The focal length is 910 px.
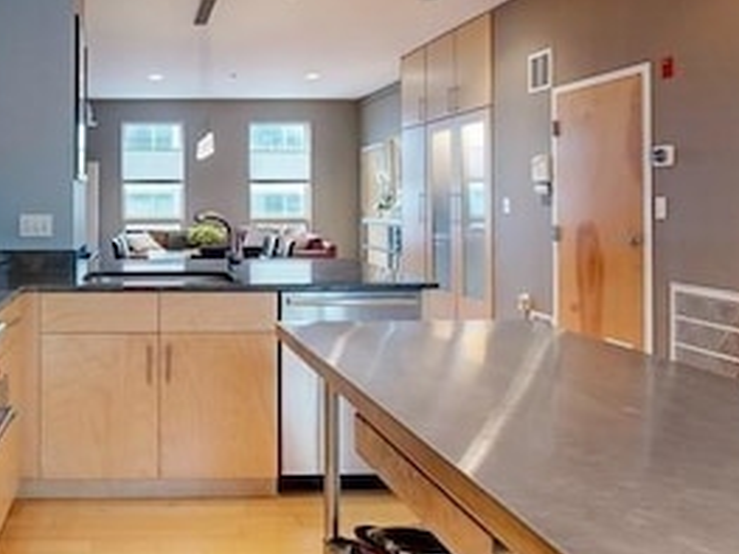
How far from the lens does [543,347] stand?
2263 millimetres

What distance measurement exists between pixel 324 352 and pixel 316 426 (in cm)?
169

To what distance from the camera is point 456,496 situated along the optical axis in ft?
4.00

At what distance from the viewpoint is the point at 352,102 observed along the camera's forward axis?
41.0 ft

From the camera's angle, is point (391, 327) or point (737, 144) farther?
point (737, 144)

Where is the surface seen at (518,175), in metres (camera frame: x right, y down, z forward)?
(1.04, -0.74, 6.75)

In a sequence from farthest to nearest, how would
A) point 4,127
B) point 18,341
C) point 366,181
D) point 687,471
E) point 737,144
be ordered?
point 366,181 → point 737,144 → point 4,127 → point 18,341 → point 687,471

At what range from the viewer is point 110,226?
11.9 m

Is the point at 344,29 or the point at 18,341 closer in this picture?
the point at 18,341

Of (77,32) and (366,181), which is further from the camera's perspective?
(366,181)

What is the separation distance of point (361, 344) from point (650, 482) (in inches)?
43.2

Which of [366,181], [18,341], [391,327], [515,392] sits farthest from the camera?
[366,181]

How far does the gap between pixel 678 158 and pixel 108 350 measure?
121 inches

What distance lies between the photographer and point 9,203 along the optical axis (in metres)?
3.76

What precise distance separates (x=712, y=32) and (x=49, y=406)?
3.54 m

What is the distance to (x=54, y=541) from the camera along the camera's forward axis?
3.10 metres

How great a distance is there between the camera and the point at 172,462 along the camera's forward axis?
3566mm

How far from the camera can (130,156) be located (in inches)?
468

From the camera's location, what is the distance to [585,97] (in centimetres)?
573

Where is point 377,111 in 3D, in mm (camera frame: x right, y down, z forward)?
(66, -2129, 11601)

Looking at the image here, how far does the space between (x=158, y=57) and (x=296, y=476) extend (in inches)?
238

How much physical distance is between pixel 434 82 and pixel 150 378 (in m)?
5.49

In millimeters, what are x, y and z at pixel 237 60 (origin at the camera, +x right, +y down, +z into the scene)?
(-1357, -2202, 8996)
